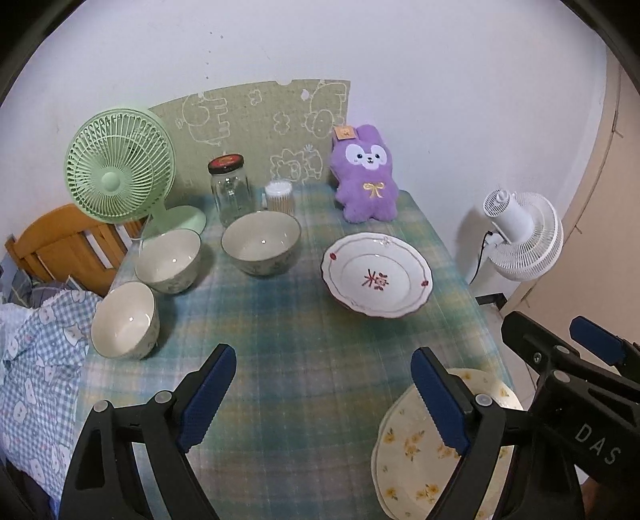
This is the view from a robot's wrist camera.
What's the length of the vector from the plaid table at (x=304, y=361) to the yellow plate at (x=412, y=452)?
about 178mm
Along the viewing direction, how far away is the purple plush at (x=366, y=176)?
about 453mm
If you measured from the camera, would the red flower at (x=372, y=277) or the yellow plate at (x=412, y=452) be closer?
the yellow plate
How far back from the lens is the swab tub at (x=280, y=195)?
about 449mm
